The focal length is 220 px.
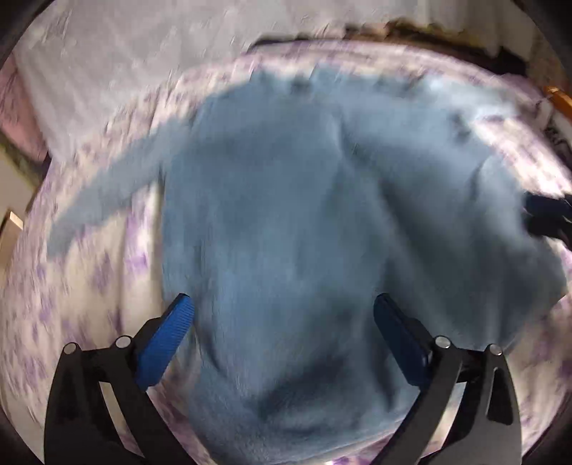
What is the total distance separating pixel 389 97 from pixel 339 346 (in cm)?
29.6

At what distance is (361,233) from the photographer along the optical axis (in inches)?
5.71

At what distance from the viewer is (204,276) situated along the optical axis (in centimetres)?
14.0

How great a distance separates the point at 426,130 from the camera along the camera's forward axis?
185 millimetres

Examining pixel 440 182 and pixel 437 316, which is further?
pixel 440 182

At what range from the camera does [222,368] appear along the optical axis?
0.367ft

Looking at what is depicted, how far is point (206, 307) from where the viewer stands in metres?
0.13

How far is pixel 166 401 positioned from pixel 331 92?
14.41 inches

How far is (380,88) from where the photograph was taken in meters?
0.26

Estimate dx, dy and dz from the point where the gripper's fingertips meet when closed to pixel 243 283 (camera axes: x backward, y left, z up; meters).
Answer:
(-0.005, 0.025, 0.004)

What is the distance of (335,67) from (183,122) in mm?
321

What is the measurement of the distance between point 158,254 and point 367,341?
0.18 m

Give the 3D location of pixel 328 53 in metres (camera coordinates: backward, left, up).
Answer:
(-0.367, -0.103, 0.412)

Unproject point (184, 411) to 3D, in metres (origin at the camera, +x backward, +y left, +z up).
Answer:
(-0.100, 0.066, -0.119)

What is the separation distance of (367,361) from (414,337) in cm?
4.9

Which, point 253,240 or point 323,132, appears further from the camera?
point 323,132

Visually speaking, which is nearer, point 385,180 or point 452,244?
point 452,244

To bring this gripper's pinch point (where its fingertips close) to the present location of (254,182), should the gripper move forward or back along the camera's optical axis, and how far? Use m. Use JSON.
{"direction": "forward", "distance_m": 0.053}

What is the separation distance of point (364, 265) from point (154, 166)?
0.778 ft

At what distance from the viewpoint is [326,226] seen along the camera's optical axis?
153 mm

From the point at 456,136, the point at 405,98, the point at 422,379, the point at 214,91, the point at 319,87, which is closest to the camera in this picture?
the point at 422,379

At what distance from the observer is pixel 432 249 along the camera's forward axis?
124mm

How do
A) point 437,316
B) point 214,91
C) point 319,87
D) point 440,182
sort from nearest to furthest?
point 437,316 < point 440,182 < point 319,87 < point 214,91

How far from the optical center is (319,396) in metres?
0.10

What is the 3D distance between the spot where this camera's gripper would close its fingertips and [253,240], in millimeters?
43

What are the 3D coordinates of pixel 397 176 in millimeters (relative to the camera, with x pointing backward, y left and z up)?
(-157, -92, 47)

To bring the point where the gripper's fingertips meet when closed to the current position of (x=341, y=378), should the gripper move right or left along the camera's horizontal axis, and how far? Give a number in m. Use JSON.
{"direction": "right", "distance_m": 0.033}
